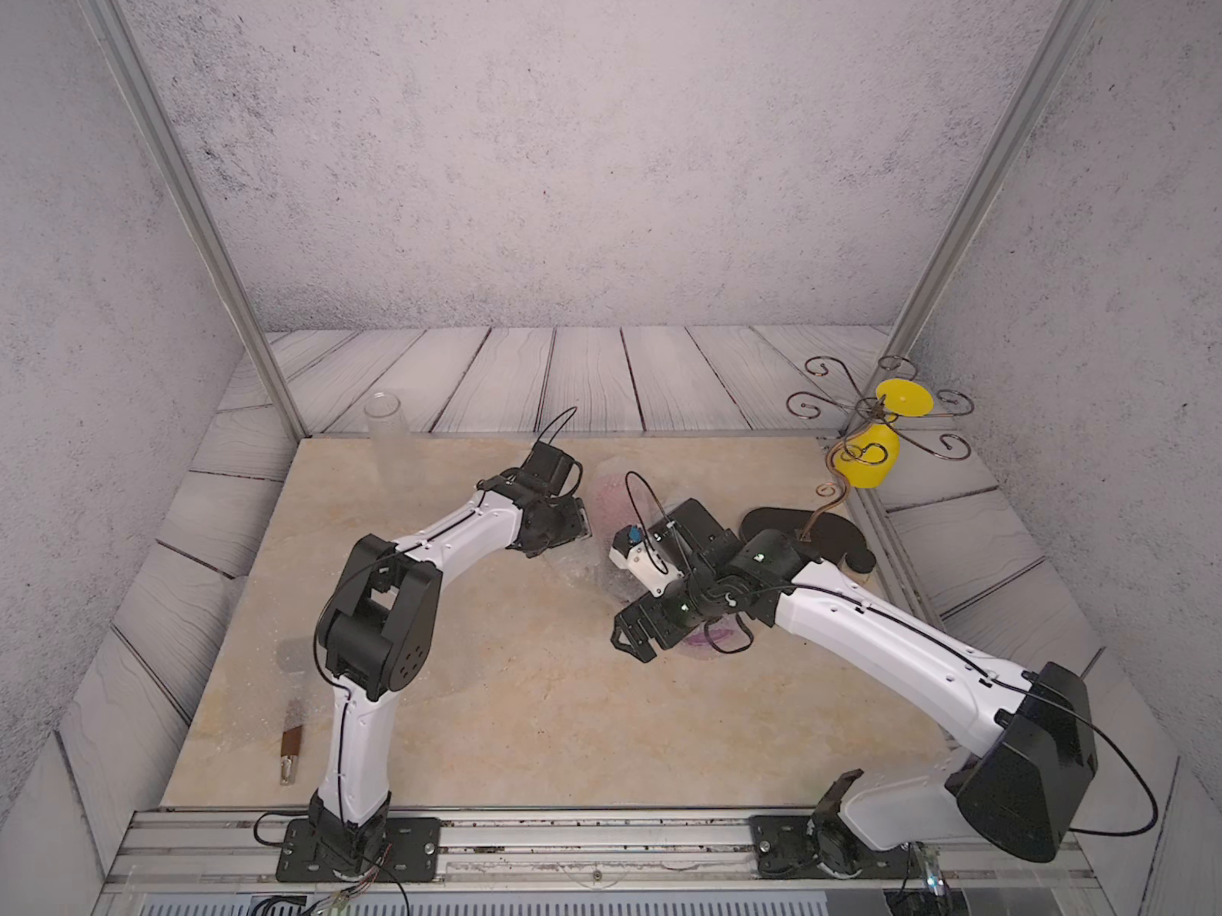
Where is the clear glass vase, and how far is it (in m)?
(389, 431), 1.024 m
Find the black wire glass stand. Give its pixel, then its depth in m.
(869, 427), 0.842 m
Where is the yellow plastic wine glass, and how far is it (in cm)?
(865, 461), 74.7 cm
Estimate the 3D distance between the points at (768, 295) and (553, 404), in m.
0.456
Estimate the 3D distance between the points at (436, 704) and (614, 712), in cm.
26.7
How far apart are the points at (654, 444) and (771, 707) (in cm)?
56.4
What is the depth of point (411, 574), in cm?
53.5
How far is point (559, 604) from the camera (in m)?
0.974
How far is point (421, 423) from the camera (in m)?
1.261
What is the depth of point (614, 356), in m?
1.130
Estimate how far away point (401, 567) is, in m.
0.570
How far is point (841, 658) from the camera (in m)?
0.515
